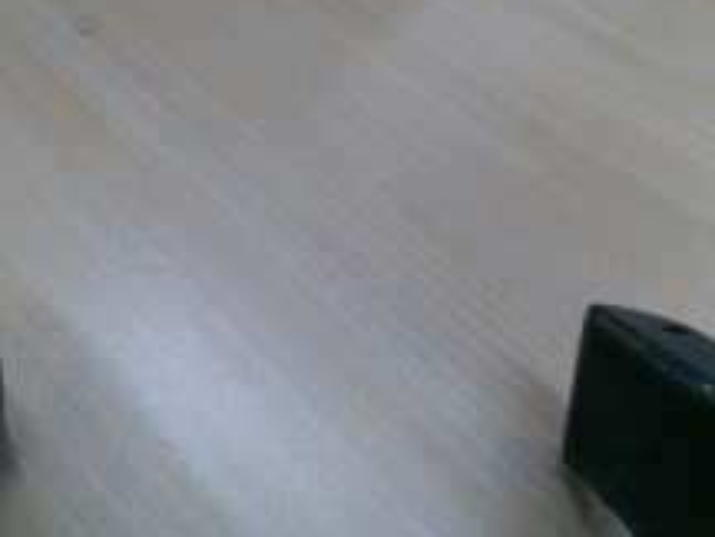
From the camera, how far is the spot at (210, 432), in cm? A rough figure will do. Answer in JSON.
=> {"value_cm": 10}
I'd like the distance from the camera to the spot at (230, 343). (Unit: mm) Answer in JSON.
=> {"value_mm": 110}
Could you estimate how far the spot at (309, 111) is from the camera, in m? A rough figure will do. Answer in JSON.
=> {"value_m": 0.14}
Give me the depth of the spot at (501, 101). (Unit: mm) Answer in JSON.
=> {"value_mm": 144}
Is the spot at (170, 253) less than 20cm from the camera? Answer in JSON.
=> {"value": true}
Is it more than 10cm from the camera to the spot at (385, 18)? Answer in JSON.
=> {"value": true}
